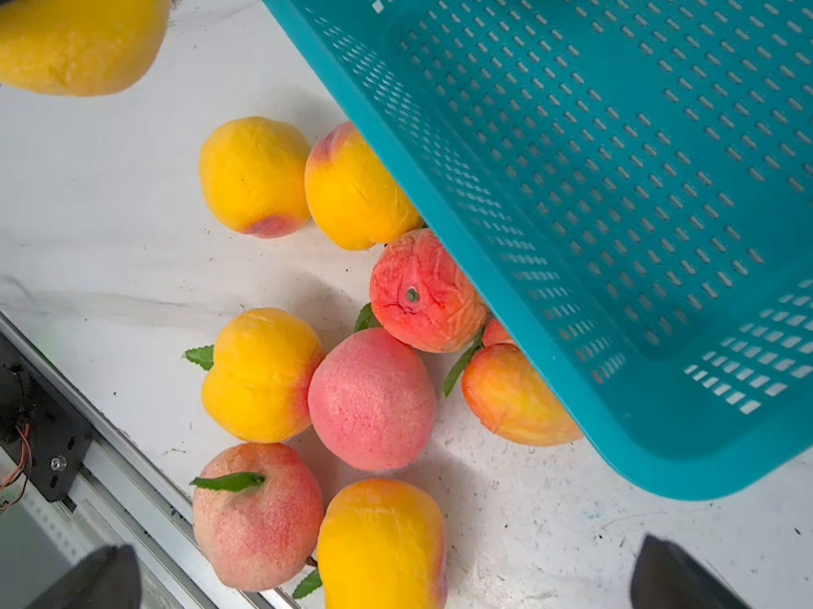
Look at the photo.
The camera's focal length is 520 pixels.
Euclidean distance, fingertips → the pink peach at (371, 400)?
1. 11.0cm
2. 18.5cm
2

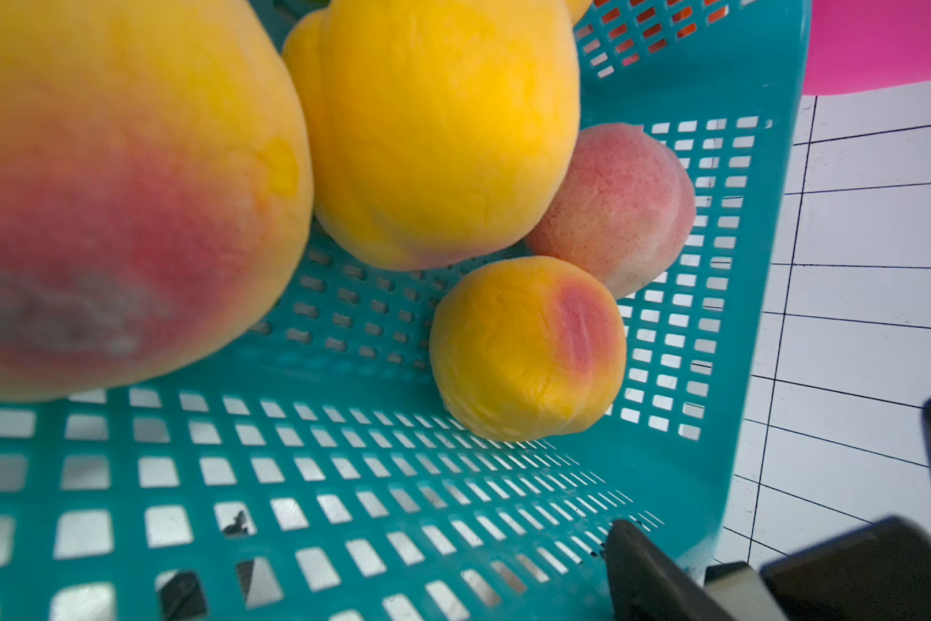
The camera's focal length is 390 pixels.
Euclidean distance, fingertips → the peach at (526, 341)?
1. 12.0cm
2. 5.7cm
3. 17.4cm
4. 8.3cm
2

